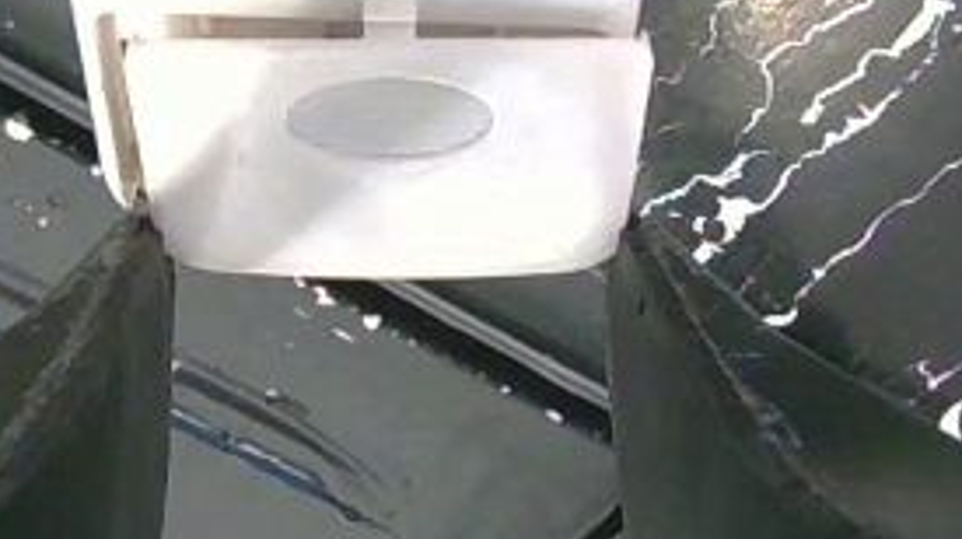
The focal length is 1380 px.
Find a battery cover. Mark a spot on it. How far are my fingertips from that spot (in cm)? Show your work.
Where the fingertips would meet: at (403, 257), depth ≈ 14.9 cm
Battery cover: at (379, 141), depth ≈ 13.2 cm
Forward = object depth - fingertip depth = 13.2 - 14.9 = -1.7 cm
Right of the fingertips ≈ -0.2 cm
Down from the fingertips ≈ -1.3 cm
Total distance = sqrt(forward^2 + right^2 + down^2) = sqrt((-1.7)^2 + (-0.2)^2 + (-1.3)^2) = 2.1 cm
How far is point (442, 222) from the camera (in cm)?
13.9
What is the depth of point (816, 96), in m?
0.312
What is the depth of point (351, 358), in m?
0.357
